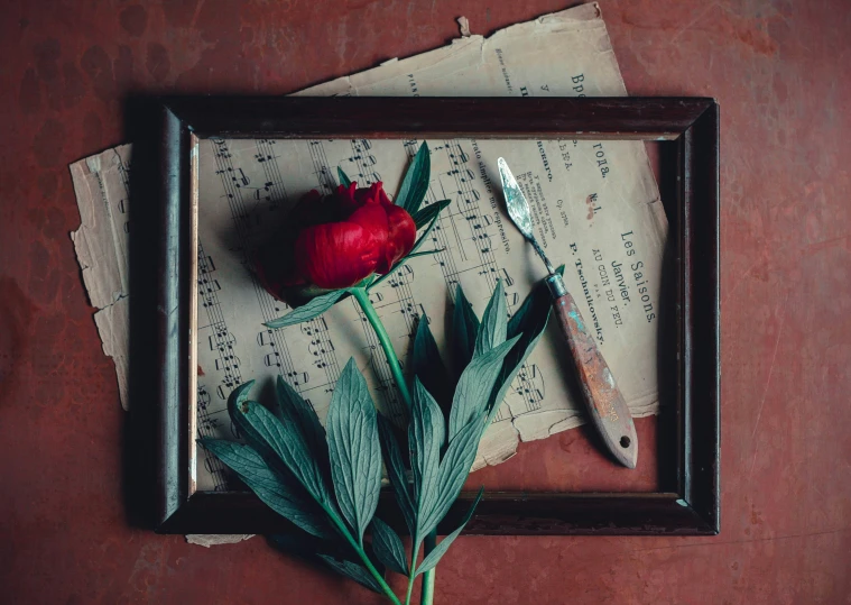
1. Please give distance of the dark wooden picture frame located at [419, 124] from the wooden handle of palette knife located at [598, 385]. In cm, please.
18.2
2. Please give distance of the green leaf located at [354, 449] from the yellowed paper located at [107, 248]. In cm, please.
19.1
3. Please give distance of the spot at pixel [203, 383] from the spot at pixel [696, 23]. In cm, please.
36.3
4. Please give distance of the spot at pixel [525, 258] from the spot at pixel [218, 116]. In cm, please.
19.6
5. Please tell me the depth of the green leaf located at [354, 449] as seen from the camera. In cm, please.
43.8
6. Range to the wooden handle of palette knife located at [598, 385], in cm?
47.1
